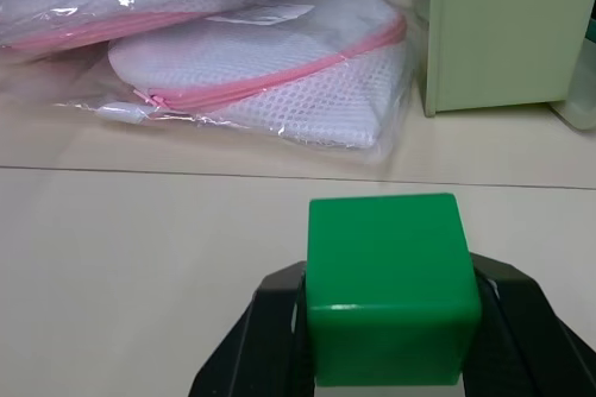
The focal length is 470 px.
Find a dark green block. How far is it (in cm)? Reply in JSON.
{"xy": [390, 289], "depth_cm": 7.5}
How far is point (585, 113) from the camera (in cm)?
23.4
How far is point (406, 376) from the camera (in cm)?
8.6
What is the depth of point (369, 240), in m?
0.081
